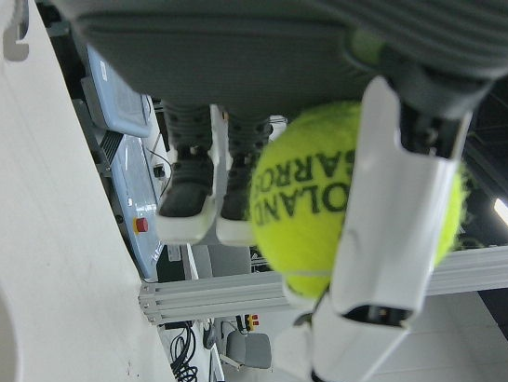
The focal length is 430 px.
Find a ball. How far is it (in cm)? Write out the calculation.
Pixel: (300, 182)
Endpoints: (284, 277), (312, 108)
Span in pixels = sqrt((312 - 284)^2 + (277 - 108)^2) = 171 px
Physical span ≈ 4.2 cm
Distance = focal length * physical span / span in pixels = 430 * 4.2 / 171 = 10.6 cm
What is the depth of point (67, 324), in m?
0.442
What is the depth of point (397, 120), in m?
0.073
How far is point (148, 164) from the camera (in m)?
0.981
